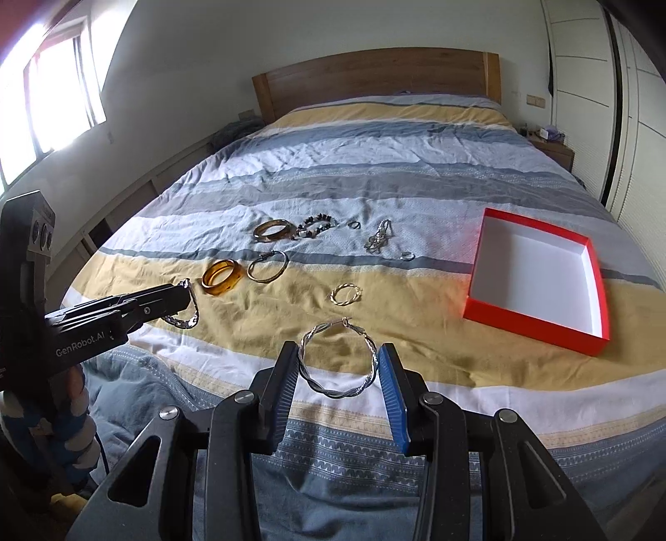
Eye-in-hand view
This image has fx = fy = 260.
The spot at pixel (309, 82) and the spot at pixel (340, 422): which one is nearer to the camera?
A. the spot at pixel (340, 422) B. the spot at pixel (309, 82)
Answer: A
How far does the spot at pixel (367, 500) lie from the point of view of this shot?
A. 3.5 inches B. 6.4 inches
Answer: B
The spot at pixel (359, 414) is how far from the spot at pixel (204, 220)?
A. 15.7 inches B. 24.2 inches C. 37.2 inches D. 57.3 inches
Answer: B
